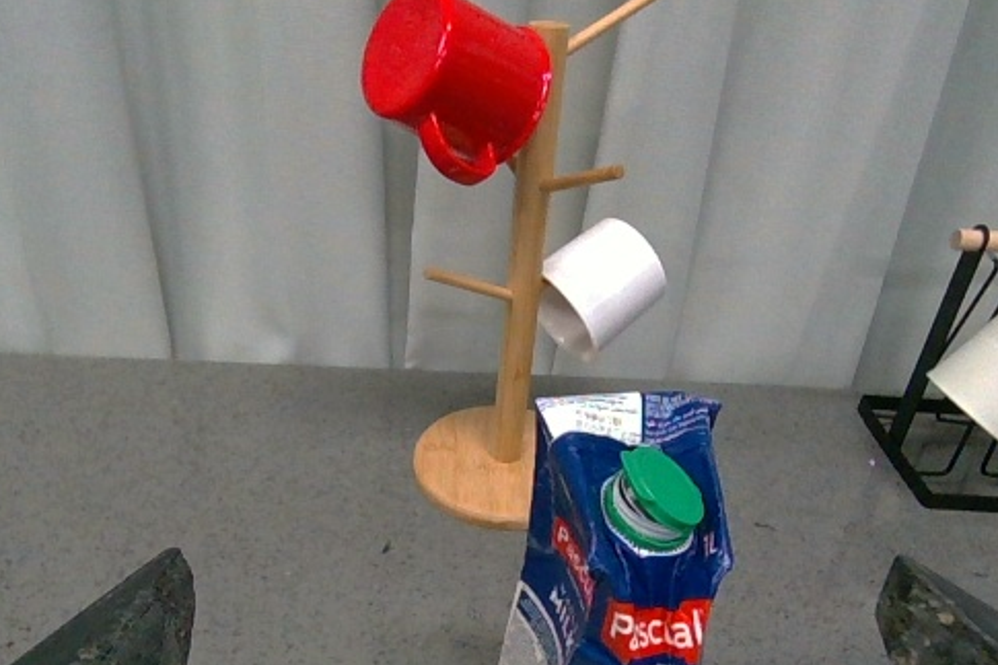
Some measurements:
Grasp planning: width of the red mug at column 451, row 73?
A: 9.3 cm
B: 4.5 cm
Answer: A
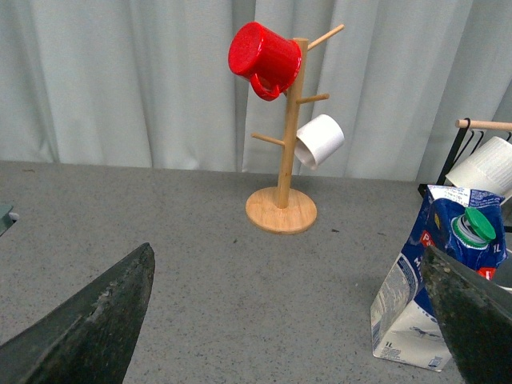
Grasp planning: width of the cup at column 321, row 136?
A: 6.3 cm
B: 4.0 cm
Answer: A
